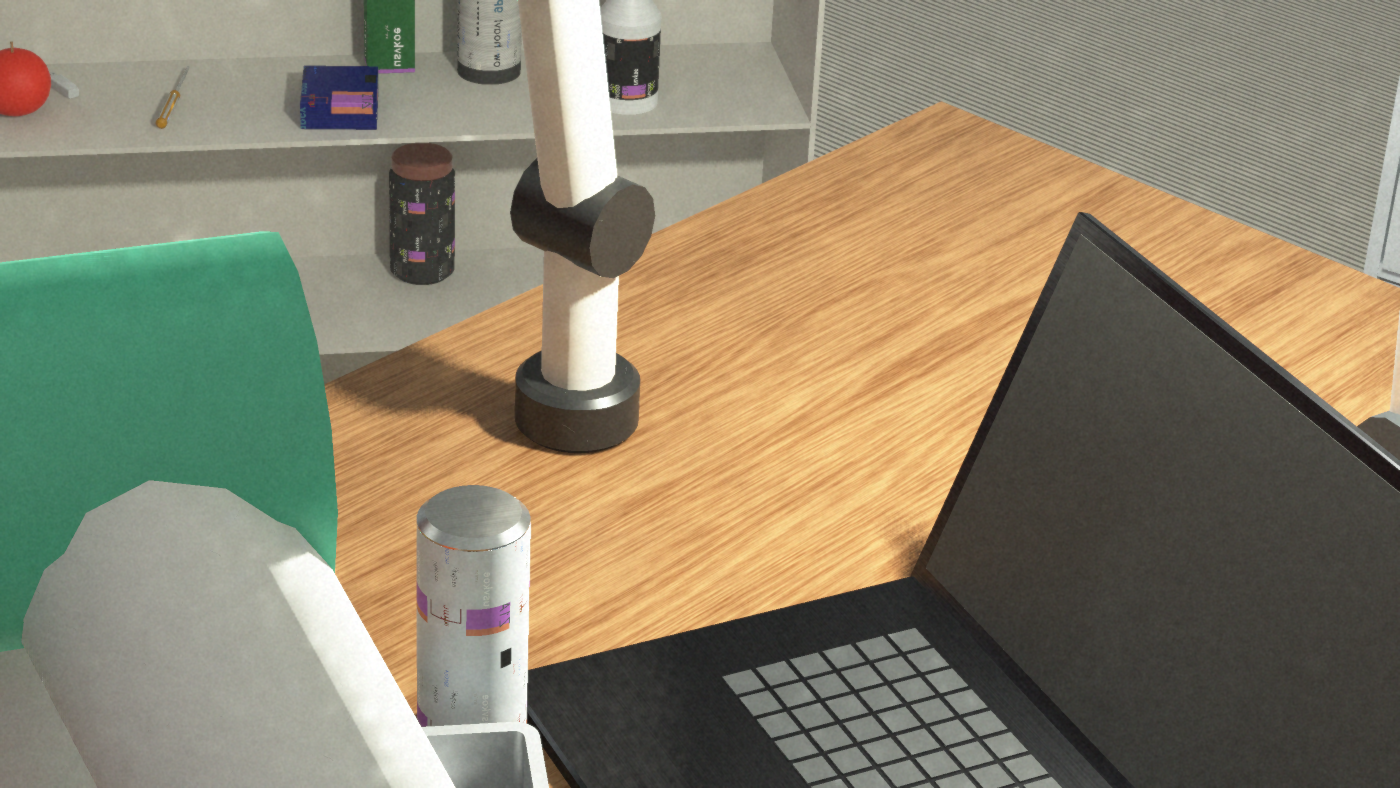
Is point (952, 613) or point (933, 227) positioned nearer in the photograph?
point (952, 613)

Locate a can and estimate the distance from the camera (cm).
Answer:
(472, 607), 135.7 cm

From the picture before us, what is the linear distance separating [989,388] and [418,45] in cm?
128.1

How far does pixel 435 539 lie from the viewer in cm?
134.6

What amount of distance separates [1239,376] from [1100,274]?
0.382 feet

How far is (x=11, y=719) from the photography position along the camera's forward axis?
79.2 cm

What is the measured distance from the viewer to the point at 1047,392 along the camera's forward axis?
148.0 cm

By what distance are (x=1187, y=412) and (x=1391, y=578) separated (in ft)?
0.51

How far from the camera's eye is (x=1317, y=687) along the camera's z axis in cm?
130.2

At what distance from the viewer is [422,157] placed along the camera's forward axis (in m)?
2.90

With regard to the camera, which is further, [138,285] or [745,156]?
[745,156]

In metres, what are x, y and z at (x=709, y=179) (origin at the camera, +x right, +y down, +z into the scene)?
(0.010, -0.222, 3.031)

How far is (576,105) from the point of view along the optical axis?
1.55 metres

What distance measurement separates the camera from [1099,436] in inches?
56.83

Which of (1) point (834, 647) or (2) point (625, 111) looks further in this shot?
(2) point (625, 111)

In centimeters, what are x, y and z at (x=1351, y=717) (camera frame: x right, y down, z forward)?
(28.6, 14.2, 128.3)

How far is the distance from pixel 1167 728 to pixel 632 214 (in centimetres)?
42.9

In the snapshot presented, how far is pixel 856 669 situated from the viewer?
4.836 ft
